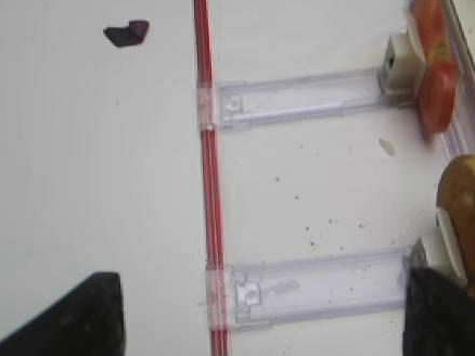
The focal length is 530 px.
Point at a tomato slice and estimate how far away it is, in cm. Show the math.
Location: (436, 92)
Edge pixels: (430, 136), (440, 60)
Size in the image = √((440 − 430)² + (136 − 60)²) = 77 px
True size ≈ 4.8 cm
Depth = focal length × true size ÷ size in the image = 530 × 4.8 ÷ 77 = 33.0 cm
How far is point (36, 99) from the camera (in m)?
0.40
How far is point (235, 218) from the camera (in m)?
0.35
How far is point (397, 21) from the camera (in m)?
0.41
